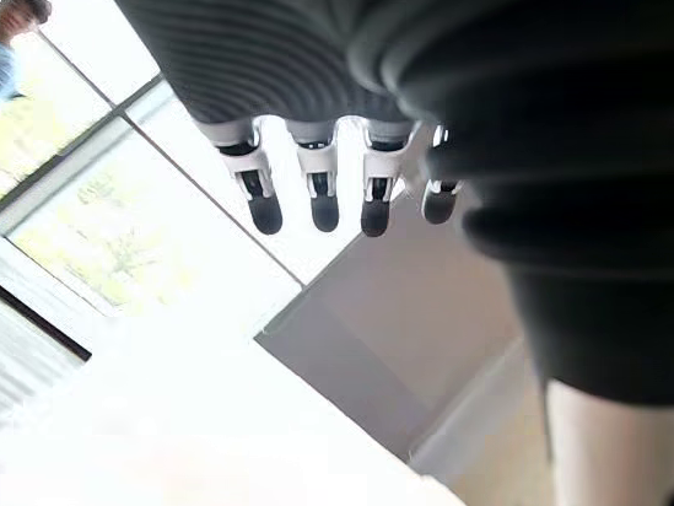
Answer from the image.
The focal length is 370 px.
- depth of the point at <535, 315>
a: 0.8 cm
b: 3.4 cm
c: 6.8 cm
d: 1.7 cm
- c
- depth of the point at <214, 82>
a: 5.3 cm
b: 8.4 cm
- b
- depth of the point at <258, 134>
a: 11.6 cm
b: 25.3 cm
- a
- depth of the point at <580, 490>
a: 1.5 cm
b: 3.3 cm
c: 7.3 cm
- c
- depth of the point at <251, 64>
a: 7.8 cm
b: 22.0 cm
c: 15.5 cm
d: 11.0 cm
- a
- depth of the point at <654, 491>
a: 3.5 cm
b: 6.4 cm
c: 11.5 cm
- b
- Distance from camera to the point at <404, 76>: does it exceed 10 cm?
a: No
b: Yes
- a
